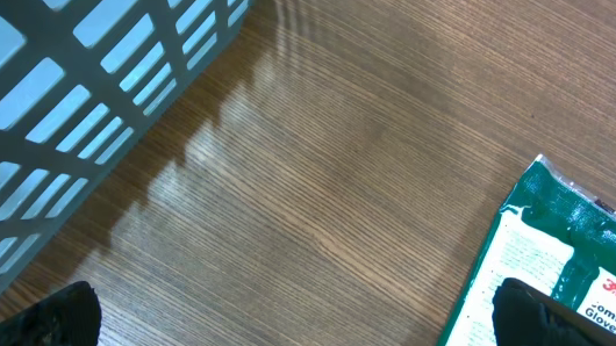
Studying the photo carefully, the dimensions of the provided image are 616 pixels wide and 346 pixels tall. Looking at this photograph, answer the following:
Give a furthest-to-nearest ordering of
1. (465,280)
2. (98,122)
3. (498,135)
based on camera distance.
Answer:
(498,135), (465,280), (98,122)

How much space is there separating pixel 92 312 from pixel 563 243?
286mm

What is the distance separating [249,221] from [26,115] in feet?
0.503

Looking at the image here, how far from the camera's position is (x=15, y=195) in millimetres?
149

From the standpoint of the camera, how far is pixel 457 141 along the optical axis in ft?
0.920

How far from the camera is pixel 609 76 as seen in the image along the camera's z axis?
304 millimetres

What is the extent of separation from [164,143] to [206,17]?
10.0 centimetres

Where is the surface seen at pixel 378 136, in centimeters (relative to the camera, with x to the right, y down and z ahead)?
(5.1, -2.7, 27.5)

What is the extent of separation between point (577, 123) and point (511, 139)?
57 millimetres

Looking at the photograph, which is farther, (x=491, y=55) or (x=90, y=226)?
(x=491, y=55)

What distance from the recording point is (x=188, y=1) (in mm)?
164

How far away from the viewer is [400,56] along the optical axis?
0.288 meters

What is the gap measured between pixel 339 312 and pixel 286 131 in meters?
0.128

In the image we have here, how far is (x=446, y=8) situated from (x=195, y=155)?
0.226 metres

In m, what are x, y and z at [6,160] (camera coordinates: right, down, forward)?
(-0.105, -0.004, 0.127)

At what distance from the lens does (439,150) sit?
0.911 feet

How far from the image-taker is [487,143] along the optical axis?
0.283 metres

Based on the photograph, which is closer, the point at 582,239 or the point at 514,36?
the point at 582,239

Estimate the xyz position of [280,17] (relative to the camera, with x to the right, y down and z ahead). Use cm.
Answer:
(-2.1, -11.8, 28.4)

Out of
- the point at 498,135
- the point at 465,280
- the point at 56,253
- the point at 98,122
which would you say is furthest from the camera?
the point at 498,135

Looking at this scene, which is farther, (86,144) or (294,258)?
(294,258)

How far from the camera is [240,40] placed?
27.7 cm

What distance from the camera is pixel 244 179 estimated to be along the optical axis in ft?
0.849
